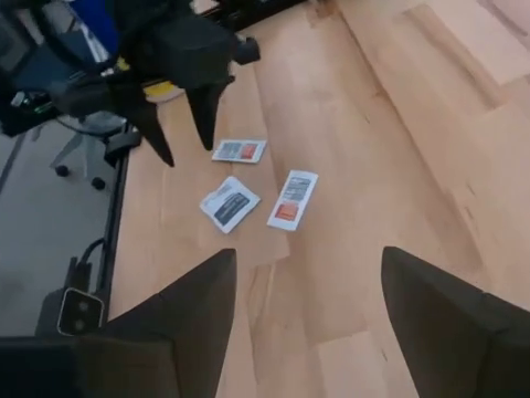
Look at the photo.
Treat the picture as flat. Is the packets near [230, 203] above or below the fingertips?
above
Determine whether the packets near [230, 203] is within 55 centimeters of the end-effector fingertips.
yes
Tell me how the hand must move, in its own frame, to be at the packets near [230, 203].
left by 6.1 centimeters, then down by 7.8 centimeters, then forward by 25.1 centimeters
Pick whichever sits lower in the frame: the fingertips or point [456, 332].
point [456, 332]
